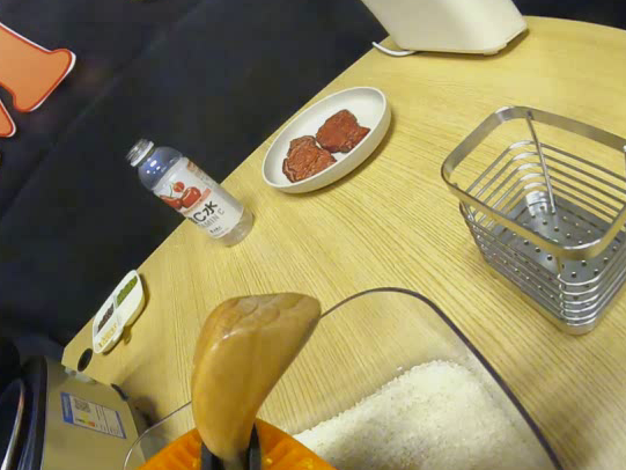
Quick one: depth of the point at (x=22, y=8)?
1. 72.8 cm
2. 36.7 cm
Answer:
2
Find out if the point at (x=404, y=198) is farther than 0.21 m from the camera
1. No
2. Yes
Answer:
2
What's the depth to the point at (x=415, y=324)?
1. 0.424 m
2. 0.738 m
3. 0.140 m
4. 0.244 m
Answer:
4
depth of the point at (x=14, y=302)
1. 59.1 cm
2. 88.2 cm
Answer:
1
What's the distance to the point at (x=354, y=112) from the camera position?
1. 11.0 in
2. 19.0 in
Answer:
2
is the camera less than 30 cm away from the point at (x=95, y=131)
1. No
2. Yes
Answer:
1
